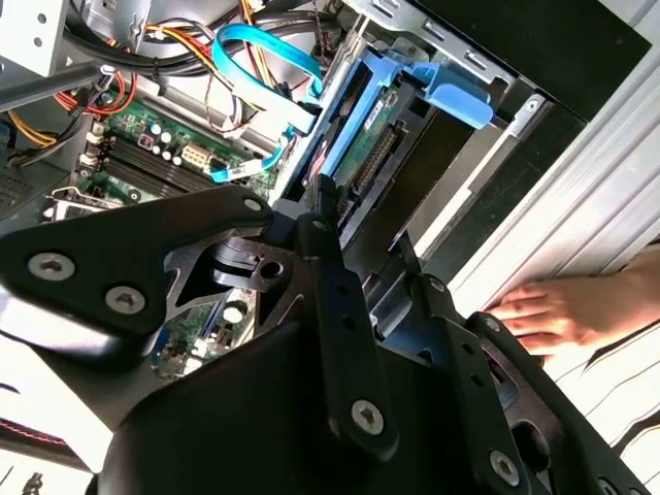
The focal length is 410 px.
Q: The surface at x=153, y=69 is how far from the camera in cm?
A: 27.1 centimeters
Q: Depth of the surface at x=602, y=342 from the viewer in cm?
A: 39.9 centimeters
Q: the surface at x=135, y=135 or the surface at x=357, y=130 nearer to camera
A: the surface at x=357, y=130
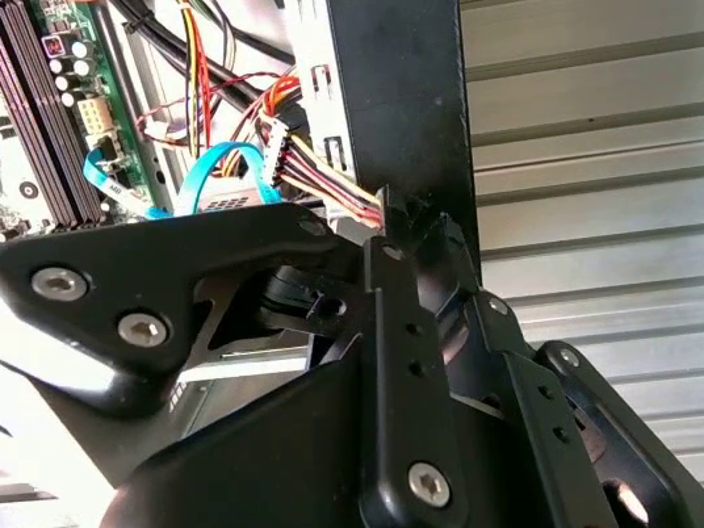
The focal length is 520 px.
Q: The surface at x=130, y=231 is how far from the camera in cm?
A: 8.7 centimeters
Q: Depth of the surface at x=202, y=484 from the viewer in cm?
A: 5.9 centimeters
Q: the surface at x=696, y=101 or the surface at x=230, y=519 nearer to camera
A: the surface at x=230, y=519
